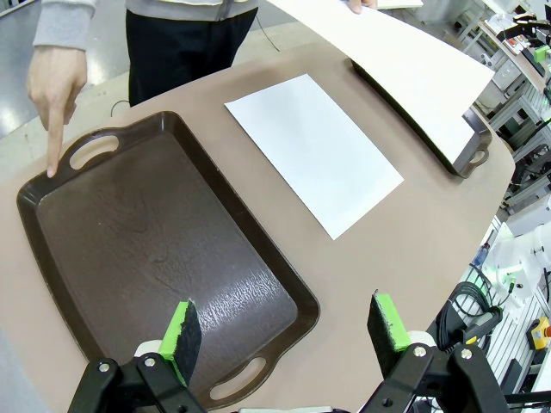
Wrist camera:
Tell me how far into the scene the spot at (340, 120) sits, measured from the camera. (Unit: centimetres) 58.0 centimeters
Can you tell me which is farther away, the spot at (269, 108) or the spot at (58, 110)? the spot at (269, 108)
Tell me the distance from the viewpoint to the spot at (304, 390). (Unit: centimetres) 37.3 centimeters
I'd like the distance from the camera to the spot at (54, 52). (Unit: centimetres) 27.0 centimeters
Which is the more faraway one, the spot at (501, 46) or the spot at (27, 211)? the spot at (501, 46)
